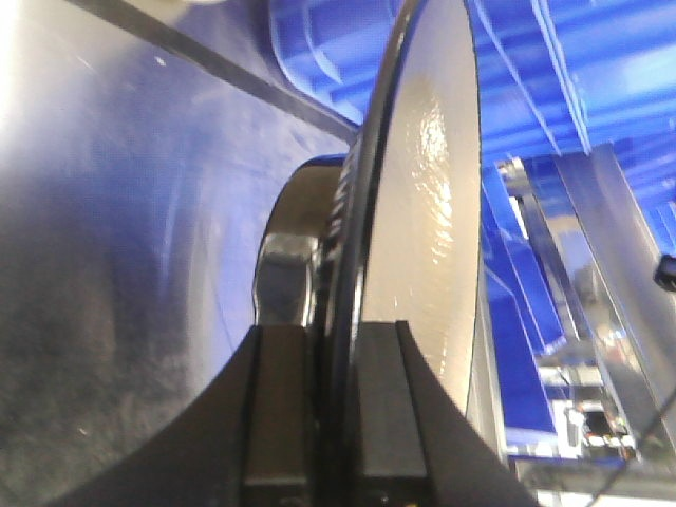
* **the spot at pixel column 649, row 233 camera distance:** 64.5 centimetres.
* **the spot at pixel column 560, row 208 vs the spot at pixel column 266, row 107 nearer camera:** The spot at pixel column 266, row 107.
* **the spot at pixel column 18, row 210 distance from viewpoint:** 19.7 centimetres.
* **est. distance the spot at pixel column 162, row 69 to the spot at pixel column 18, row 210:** 11.1 centimetres.
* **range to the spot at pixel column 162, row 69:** 27.2 centimetres.
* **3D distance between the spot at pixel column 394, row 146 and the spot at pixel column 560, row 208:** 62.4 centimetres.
